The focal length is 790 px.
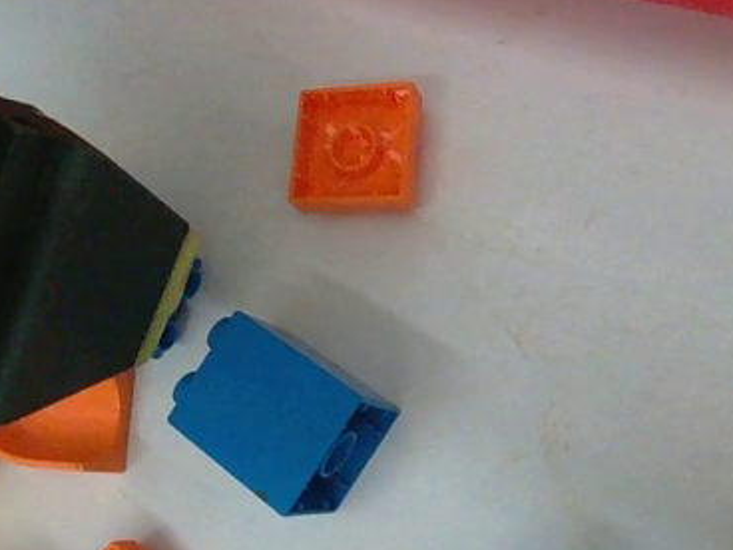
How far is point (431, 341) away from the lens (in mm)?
198

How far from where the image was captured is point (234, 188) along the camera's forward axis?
9.00 inches

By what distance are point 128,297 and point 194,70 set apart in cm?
10.8

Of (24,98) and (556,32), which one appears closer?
(556,32)

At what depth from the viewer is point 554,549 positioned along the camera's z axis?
17.6cm

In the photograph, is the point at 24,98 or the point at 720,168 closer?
the point at 720,168

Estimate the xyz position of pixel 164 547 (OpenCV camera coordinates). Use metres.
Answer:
(-0.055, 0.075, 0.207)

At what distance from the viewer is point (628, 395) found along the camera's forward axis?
18.0cm

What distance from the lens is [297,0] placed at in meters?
0.24

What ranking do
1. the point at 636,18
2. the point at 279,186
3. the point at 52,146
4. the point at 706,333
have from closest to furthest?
the point at 52,146, the point at 706,333, the point at 636,18, the point at 279,186

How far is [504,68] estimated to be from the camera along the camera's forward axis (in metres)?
0.21

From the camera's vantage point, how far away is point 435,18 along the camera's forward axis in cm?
22.1

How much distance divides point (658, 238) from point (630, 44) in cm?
5.0

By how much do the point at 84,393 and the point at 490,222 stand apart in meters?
0.12

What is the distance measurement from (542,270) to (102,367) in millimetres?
106

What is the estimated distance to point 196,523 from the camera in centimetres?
20.5

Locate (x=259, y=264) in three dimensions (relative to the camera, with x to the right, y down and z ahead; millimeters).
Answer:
(-30, -3, 219)
